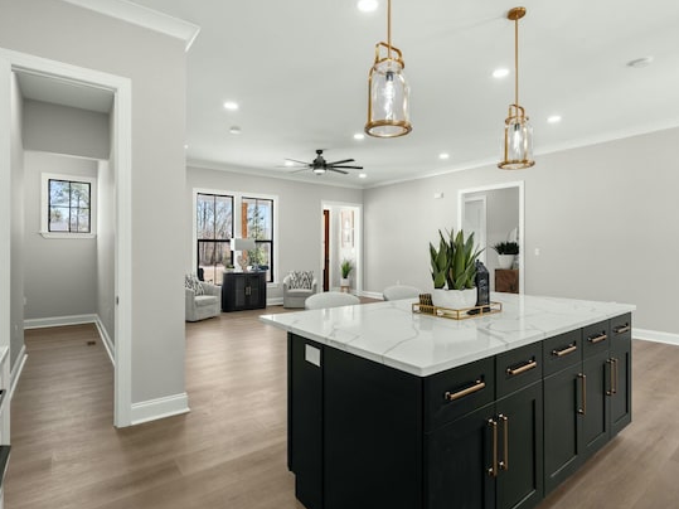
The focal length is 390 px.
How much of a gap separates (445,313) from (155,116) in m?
2.38

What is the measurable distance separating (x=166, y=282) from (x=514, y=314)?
2349mm

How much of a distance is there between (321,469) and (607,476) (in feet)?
5.25

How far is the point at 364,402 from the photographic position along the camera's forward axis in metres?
1.48

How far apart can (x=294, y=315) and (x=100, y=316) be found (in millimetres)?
5083

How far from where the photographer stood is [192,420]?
9.09 feet

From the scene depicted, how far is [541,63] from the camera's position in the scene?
3361 mm

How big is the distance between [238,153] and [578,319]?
19.3 ft

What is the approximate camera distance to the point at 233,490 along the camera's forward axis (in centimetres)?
197

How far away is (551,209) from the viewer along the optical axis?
600cm

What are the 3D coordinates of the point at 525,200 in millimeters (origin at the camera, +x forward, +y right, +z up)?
(6348, 3063, 877)

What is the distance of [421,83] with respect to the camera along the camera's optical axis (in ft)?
12.5

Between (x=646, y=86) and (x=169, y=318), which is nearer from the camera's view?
(x=169, y=318)

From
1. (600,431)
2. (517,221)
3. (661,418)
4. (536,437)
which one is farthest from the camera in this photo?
(517,221)

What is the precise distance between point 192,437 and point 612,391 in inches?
102

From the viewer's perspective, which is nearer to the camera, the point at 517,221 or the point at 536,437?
the point at 536,437

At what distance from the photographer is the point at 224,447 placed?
2395 millimetres

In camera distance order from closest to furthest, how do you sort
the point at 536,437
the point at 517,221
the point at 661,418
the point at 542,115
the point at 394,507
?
the point at 394,507
the point at 536,437
the point at 661,418
the point at 542,115
the point at 517,221

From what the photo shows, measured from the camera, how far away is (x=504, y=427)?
1514 millimetres

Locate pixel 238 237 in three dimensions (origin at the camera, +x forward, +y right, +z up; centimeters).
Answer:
(800, -207, 35)

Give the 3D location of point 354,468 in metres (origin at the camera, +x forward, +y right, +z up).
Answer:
(1.53, 0.06, -0.84)

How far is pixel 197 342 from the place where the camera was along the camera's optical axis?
16.6 ft

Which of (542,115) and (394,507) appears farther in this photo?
(542,115)
